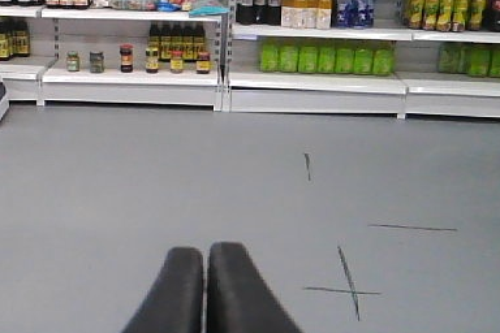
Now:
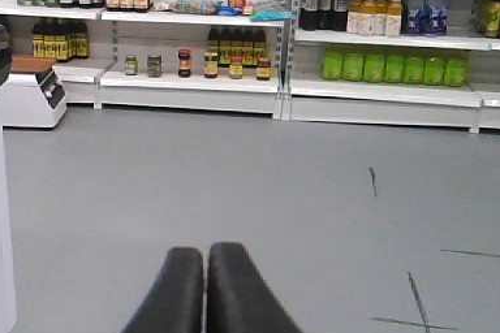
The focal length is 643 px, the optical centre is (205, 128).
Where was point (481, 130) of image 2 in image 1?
[407, 116]
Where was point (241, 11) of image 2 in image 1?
[180, 6]
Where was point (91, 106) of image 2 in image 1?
[34, 103]
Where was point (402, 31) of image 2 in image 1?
[333, 24]
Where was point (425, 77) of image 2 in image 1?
[355, 67]
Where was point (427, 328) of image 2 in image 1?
[354, 294]
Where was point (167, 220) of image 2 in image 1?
[111, 208]
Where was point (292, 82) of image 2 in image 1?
[231, 75]
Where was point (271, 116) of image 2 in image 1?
[212, 108]
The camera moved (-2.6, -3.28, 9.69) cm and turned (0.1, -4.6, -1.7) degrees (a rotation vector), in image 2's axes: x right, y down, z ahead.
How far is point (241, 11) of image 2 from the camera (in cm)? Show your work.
In image 1: (180, 6)
Lens distortion: small
Corrected for the turn = (180, 6) rotated by (-0.1, 4.6, 1.7) degrees = (235, 7)
Shift in x = 235 - 241 = -6 px, too small to triangulate
Depth by eye ≈ 317.2 cm
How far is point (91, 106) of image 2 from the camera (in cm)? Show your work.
In image 1: (34, 103)
Lens distortion: small
Corrected for the turn = (34, 103) rotated by (-0.1, 4.6, 1.7) degrees = (89, 100)
Shift in y = 100 - 106 = -6 px, too small to triangulate
Depth by eye ≈ 323.6 cm
